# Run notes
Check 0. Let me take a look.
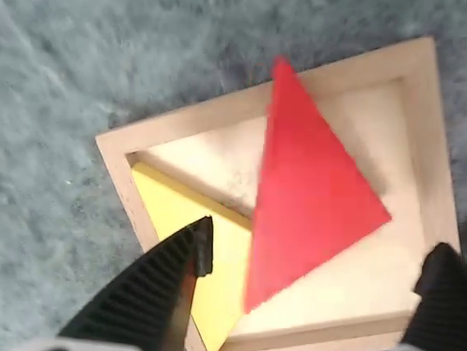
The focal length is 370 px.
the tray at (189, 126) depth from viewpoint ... 14.5 centimetres
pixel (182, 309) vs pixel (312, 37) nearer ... pixel (182, 309)
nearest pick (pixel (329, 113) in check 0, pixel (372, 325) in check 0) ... pixel (329, 113) in check 0
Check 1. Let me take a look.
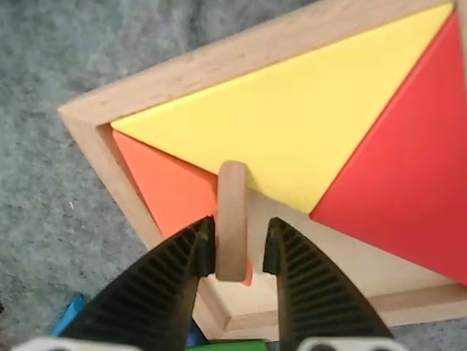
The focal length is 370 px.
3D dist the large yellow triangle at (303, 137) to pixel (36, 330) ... 17.8 centimetres
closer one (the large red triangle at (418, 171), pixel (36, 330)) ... the large red triangle at (418, 171)
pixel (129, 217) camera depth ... 14.4 centimetres
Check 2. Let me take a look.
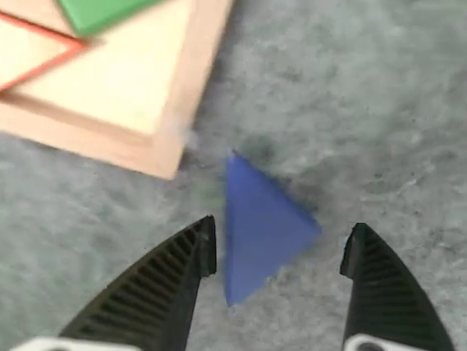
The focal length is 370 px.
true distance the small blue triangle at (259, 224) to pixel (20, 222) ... 8.9 centimetres
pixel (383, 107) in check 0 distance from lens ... 13.3 centimetres
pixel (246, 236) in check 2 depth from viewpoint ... 13.6 centimetres
